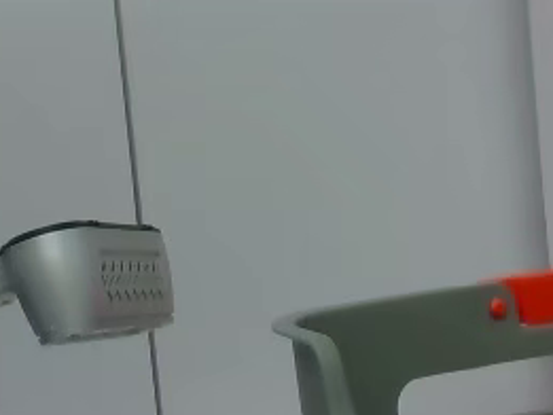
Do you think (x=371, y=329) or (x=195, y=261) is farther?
(x=195, y=261)

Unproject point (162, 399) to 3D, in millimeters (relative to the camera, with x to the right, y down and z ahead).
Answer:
(-79, 133, 887)

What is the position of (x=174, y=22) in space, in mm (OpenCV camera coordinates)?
(-69, -127, 869)

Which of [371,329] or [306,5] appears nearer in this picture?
[371,329]

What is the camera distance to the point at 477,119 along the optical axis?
3.100ft

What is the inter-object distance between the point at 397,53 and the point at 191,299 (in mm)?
228

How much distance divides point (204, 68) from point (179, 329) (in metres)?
0.18

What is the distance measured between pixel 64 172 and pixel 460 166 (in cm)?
28.9

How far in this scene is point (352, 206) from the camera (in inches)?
36.25

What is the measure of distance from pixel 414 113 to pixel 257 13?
13.6 centimetres

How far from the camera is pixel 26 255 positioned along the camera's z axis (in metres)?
0.53

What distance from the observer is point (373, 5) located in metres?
0.91

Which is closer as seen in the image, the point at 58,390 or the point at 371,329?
the point at 371,329

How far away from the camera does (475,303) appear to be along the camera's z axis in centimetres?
59.9

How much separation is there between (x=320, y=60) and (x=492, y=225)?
0.18 m

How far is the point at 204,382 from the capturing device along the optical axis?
0.90 metres

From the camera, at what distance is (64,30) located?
845 mm

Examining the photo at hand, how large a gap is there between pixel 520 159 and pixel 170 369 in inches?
11.72

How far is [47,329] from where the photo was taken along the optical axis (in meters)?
0.53

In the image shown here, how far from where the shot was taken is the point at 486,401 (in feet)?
3.19

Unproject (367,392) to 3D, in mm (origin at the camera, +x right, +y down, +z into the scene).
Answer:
(39, 81, 571)
